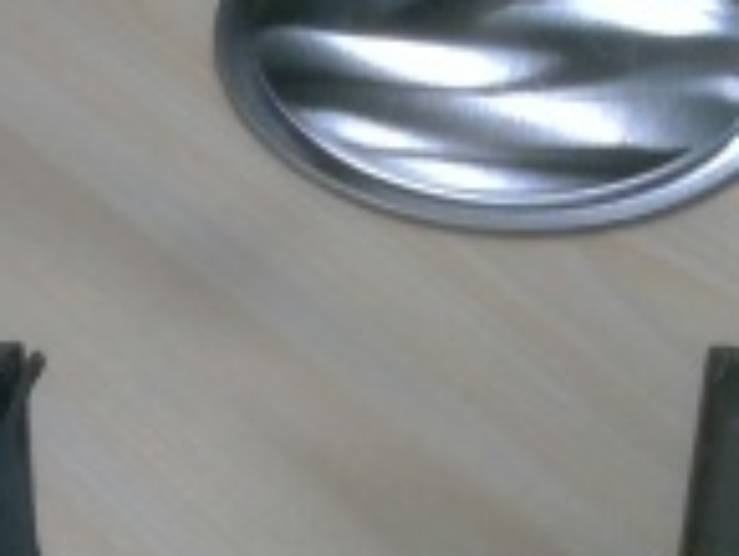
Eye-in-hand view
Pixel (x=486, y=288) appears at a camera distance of 24.0cm.
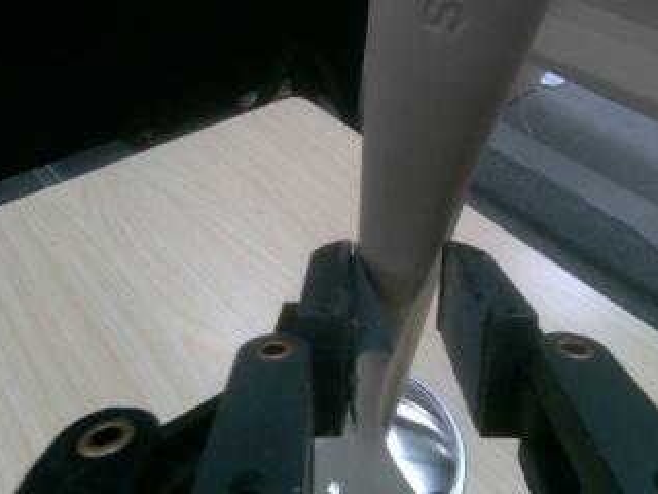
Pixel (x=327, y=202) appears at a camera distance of 54.6cm.
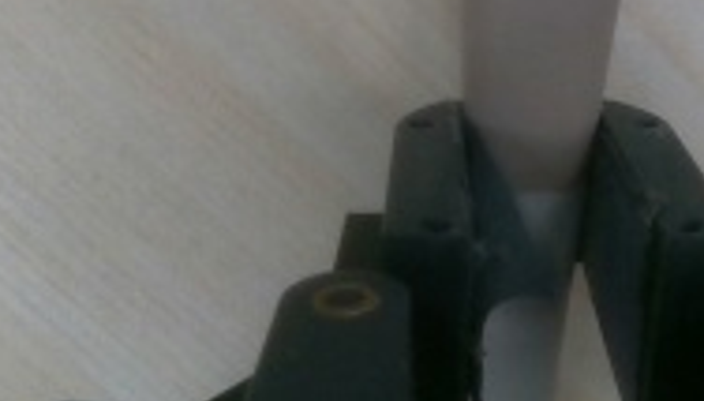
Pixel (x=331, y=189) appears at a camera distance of 13.2cm.
